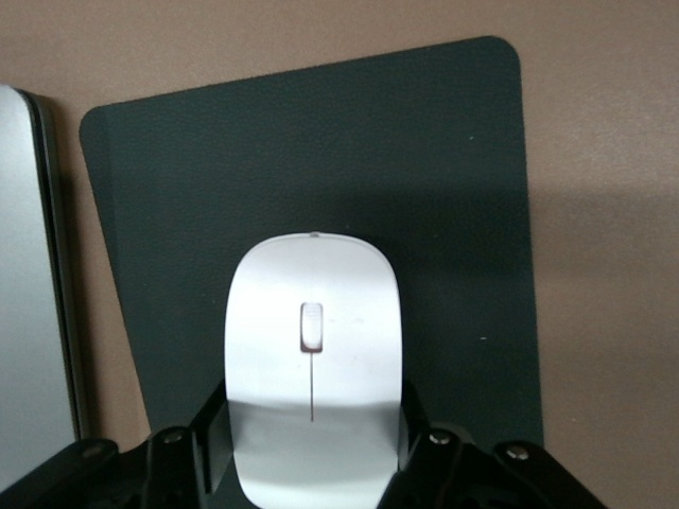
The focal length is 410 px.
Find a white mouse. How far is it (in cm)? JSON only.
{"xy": [312, 331], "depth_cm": 12.9}
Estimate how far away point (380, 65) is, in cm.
14.4
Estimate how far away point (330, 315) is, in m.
0.129
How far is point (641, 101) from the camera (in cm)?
13.9
